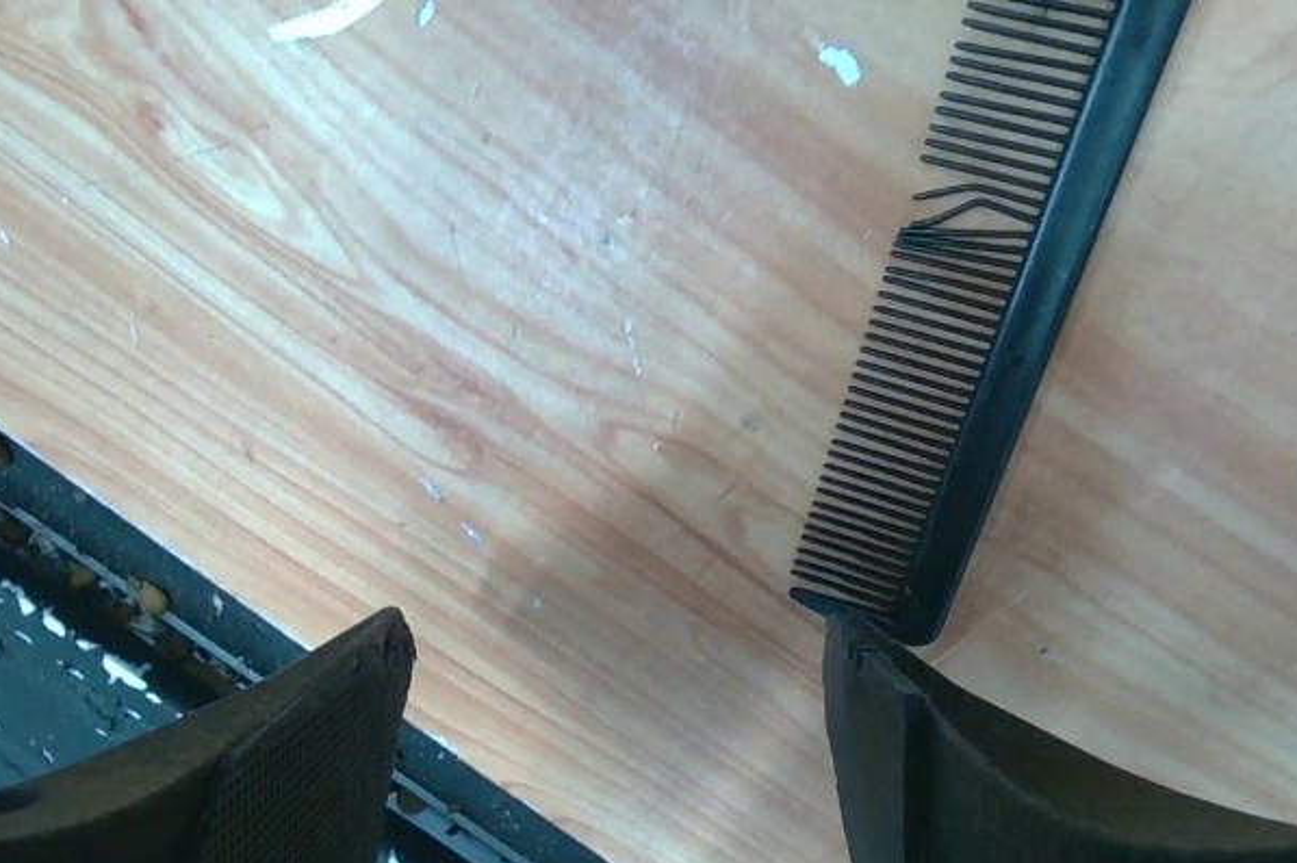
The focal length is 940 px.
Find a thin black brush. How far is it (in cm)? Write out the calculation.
Position in the image: (1059, 59)
Edges: (888, 265), (1060, 326)
Size in pixels = sqrt((1060 - 888)^2 + (326 - 265)^2) = 182 px
True size: about 2.5 cm
Depth = focal length * true size / size in pixels = 940 * 2.5 / 182 = 12.9 cm
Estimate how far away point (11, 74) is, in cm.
15.7
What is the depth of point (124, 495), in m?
0.18
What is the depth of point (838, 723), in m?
0.14
